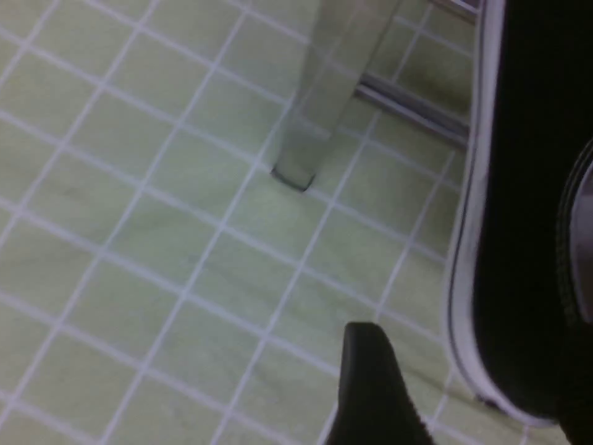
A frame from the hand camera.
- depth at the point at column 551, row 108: 7.6 inches
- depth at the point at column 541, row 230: 7.3 inches
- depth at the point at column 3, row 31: 12.0 inches
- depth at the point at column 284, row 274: 11.7 inches
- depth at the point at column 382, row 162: 12.5 inches
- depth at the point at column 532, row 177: 7.4 inches
